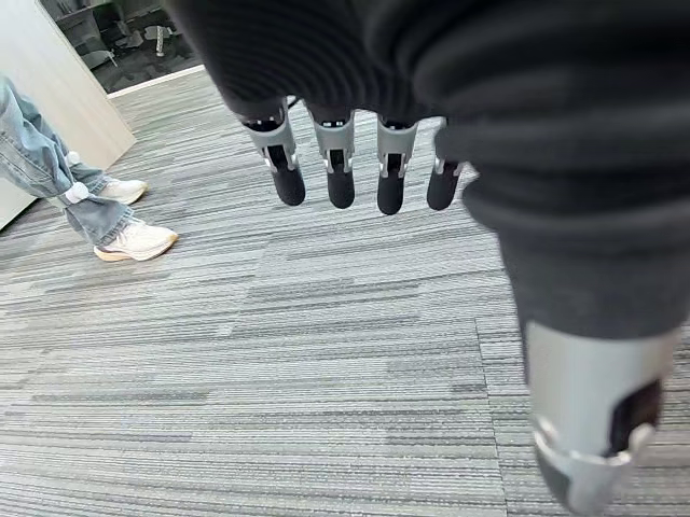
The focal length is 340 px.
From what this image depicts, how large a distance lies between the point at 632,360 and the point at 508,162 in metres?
0.041

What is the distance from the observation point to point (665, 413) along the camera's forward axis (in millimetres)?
298

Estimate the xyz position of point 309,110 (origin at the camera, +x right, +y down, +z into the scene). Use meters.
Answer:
(-0.017, -0.066, 0.132)

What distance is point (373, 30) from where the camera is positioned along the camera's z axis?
0.061m

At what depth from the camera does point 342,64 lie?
0.074m

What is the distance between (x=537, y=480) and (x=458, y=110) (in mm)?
345

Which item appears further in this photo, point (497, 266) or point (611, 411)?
point (497, 266)

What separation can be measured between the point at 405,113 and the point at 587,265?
61mm

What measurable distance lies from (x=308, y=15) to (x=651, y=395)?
0.315 ft

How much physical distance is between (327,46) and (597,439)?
3.80 inches

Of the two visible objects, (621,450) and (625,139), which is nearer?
(625,139)

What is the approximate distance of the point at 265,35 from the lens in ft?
0.224

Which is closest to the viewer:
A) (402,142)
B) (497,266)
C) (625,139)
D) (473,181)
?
(625,139)

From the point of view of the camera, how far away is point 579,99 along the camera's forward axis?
46 millimetres

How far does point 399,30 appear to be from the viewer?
0.057 m

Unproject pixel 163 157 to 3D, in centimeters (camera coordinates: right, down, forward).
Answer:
(-62.5, -40.1, 112.4)

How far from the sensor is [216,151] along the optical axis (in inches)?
41.48

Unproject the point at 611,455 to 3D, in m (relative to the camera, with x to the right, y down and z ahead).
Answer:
(0.052, 0.036, 0.068)

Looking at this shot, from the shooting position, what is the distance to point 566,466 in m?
0.074

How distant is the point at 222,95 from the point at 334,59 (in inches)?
1.44

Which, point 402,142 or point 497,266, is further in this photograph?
point 497,266

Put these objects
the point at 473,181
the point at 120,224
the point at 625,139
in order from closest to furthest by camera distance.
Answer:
the point at 625,139 < the point at 473,181 < the point at 120,224

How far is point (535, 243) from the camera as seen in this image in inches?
2.27
